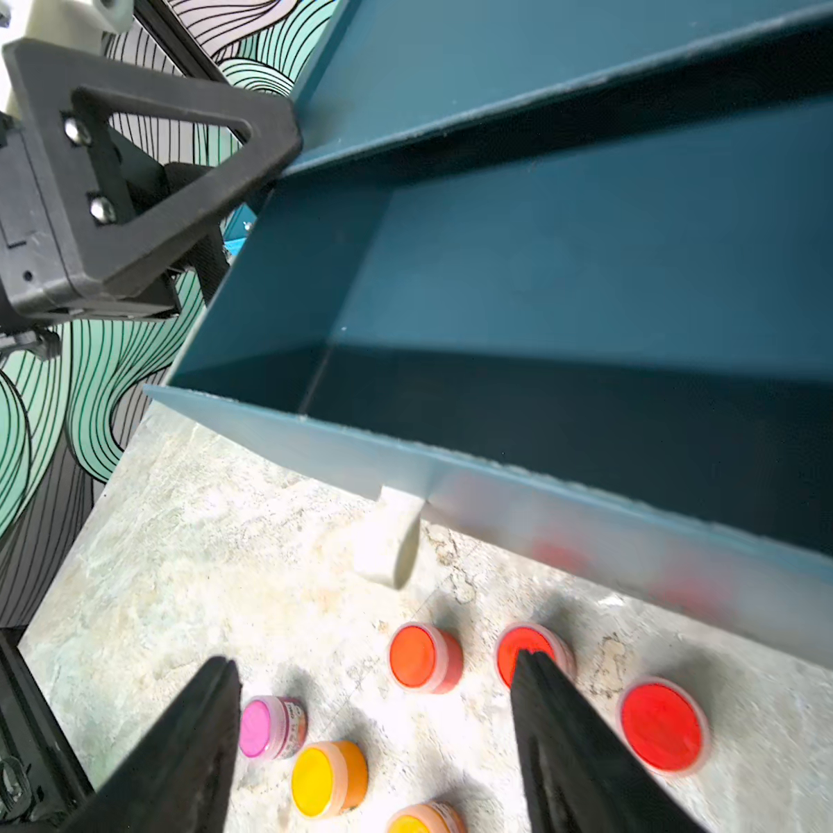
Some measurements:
Q: How far is the magenta can from the end of the gripper fingers?
A: The Euclidean distance from the gripper fingertips to the magenta can is 9.5 inches.
